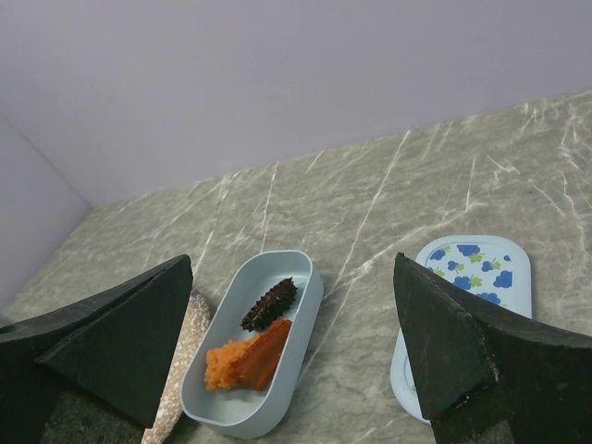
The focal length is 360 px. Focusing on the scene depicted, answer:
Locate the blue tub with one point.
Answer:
(254,412)

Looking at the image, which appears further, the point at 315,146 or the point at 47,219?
the point at 47,219

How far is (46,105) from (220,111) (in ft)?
1.29

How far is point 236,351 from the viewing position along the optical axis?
13.66 inches

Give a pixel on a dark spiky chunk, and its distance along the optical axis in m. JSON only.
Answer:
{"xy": [270, 303], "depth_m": 0.387}

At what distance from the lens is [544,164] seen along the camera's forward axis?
41.0 cm

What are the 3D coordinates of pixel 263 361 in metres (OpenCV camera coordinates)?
(-0.037, 0.132, 0.338)

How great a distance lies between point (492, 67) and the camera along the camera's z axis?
1.595ft

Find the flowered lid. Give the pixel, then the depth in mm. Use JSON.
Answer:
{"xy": [472, 277], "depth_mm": 334}

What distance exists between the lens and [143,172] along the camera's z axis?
797mm

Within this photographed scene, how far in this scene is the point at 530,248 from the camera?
0.34 meters

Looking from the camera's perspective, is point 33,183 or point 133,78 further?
point 33,183

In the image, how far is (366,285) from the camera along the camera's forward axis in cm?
39.0

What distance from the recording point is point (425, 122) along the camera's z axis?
0.56m

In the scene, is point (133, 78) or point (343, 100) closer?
point (343, 100)

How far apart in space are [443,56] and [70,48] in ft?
2.03

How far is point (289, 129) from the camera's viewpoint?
632mm

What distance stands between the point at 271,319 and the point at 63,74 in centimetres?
62.8

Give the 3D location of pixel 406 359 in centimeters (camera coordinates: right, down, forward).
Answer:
(8.7, 11.8, 30.5)

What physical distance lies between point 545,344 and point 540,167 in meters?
0.43
